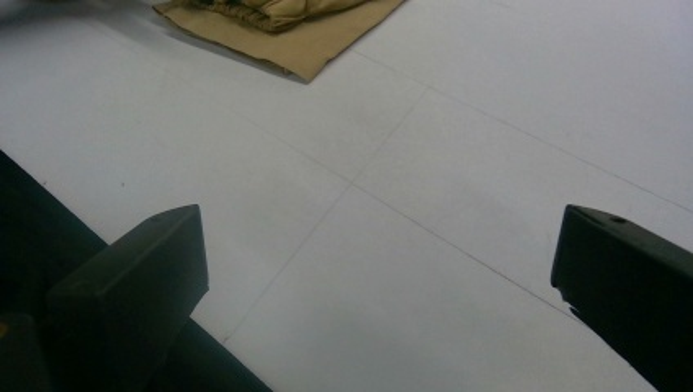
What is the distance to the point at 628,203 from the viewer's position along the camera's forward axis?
19.9 cm

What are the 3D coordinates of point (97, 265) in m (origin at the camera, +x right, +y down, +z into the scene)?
(-0.045, 0.013, 0.064)

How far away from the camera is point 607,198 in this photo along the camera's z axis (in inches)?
7.90

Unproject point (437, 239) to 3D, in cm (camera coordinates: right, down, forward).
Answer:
(4.9, 2.4, 19.2)

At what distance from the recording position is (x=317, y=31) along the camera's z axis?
0.859ft

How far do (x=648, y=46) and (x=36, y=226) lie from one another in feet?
1.37

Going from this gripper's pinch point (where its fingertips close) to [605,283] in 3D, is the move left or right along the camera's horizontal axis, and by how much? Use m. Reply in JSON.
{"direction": "right", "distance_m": 0.048}

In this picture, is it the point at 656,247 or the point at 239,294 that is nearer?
the point at 656,247

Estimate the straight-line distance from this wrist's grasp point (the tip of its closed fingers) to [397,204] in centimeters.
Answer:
9.3

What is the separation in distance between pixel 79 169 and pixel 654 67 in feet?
1.27

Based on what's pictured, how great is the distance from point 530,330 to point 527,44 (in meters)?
0.20

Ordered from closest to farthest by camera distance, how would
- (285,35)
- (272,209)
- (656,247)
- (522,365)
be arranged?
1. (656,247)
2. (522,365)
3. (272,209)
4. (285,35)

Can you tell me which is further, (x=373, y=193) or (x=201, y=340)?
(x=373, y=193)

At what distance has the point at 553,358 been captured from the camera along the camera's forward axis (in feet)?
0.54

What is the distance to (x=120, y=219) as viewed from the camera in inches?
7.99

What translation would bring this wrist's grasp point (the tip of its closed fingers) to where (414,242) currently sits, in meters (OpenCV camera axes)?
(0.028, 0.019, 0.080)

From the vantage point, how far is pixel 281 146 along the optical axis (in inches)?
8.80

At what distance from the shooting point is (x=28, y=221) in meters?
0.20

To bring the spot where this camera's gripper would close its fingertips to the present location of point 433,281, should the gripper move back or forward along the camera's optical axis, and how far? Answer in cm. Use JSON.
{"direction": "forward", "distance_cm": 6.9}

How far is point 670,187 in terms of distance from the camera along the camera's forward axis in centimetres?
20.3

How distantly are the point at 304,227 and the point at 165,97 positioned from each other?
14.2 cm

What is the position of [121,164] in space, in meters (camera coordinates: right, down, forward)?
(-0.140, -0.020, 0.221)

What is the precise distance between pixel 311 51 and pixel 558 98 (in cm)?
17.1

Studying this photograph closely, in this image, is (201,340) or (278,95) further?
(278,95)

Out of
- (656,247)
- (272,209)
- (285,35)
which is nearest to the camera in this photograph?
(656,247)

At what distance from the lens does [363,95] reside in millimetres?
241

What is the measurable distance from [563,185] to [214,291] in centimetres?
20.3
